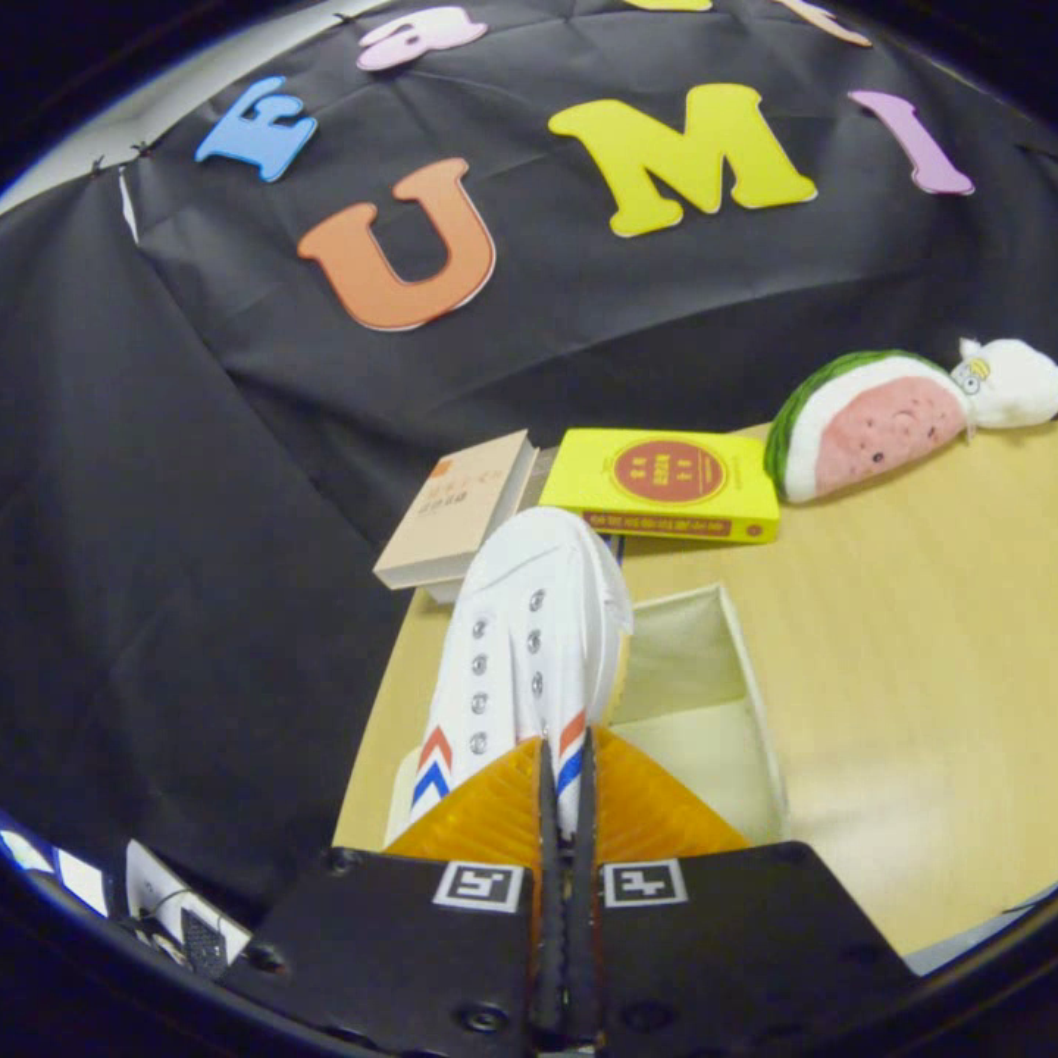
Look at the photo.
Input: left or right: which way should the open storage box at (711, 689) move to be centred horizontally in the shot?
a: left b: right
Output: a
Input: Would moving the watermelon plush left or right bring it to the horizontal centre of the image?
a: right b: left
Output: b
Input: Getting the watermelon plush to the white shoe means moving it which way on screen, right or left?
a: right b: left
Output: b
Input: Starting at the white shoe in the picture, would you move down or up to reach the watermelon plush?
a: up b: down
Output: a
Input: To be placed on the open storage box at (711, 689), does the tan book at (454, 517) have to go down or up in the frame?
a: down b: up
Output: a
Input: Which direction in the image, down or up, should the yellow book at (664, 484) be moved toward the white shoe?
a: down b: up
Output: a
